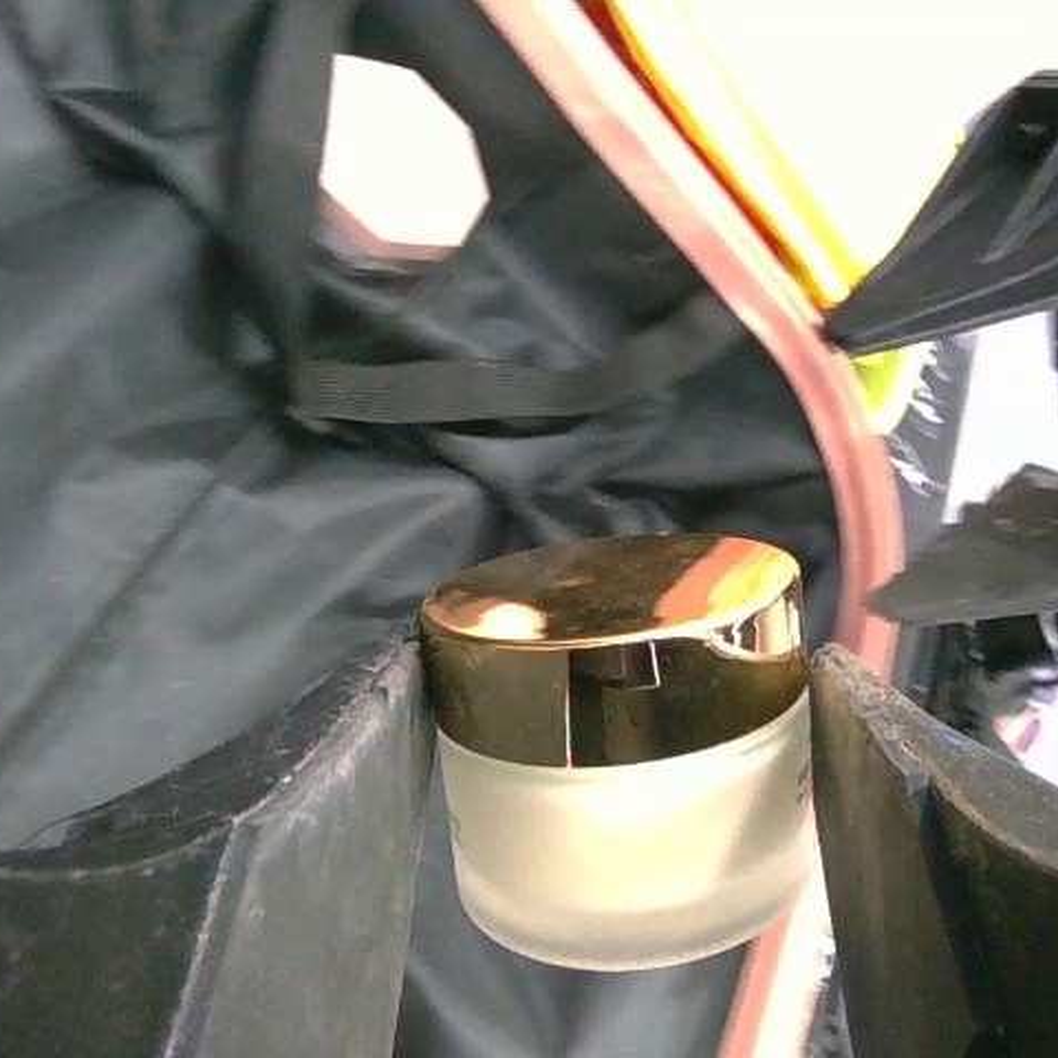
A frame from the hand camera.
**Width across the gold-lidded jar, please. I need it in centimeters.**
4.9 cm

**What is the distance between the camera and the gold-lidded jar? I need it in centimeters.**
11.4 cm

